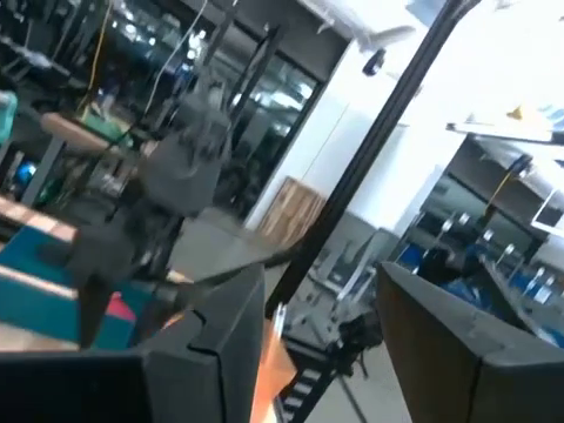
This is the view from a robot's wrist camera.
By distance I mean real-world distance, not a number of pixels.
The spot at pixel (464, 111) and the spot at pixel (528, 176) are 1.74 m apart.
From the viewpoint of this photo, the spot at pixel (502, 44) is 3.31 m away.
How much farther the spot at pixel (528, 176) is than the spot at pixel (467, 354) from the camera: 4.97 m.
